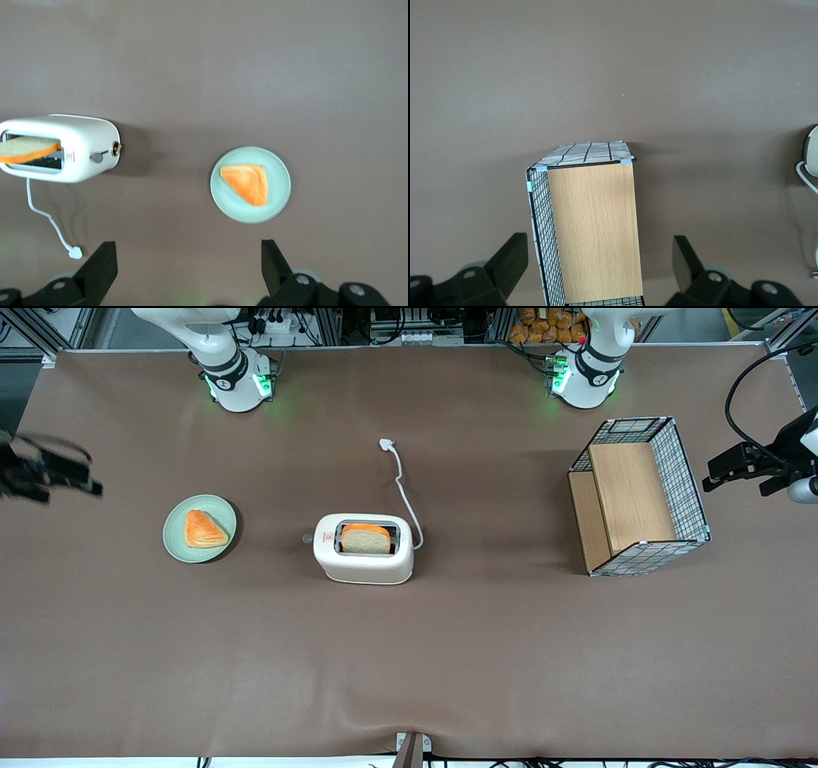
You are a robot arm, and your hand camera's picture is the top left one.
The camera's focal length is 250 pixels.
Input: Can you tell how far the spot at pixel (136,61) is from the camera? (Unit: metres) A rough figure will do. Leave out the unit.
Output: 0.62
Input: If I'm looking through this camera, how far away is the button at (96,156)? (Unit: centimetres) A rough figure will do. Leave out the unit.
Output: 52
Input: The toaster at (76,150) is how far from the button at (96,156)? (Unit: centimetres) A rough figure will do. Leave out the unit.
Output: 4
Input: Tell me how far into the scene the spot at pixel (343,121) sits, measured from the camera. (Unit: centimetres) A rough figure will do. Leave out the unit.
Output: 58
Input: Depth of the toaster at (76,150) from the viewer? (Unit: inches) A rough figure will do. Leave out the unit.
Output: 20
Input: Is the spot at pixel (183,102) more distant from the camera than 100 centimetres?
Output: No
